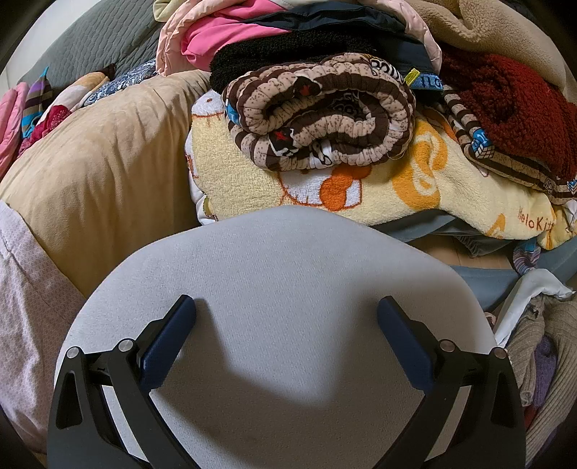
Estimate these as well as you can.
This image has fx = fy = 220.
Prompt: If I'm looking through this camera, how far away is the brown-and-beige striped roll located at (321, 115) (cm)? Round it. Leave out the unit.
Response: 16

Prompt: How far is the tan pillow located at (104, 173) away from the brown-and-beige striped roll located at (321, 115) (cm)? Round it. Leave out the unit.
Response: 24

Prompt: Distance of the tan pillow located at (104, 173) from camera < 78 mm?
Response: No

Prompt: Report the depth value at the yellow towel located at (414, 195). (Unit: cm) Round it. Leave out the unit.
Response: 19

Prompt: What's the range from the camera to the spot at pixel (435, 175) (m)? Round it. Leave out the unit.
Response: 0.19

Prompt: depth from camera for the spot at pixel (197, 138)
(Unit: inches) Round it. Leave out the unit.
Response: 9

